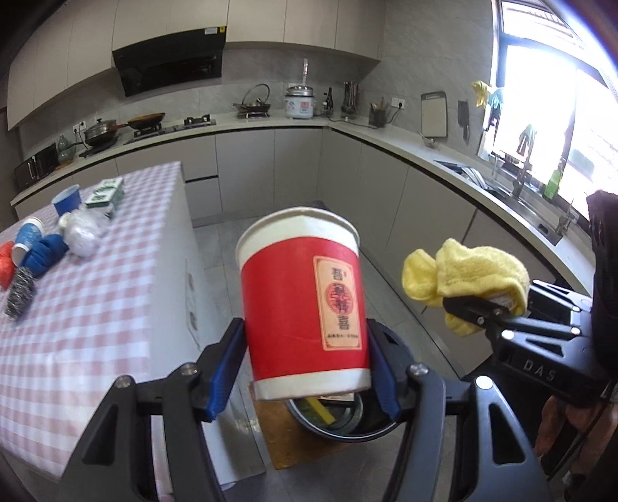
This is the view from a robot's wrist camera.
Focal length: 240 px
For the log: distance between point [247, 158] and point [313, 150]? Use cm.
51.7cm
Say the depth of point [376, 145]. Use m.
1.174m
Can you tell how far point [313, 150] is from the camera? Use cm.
168.6cm
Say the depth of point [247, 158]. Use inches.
61.2in
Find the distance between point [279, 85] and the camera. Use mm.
1658mm
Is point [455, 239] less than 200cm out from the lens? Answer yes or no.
yes
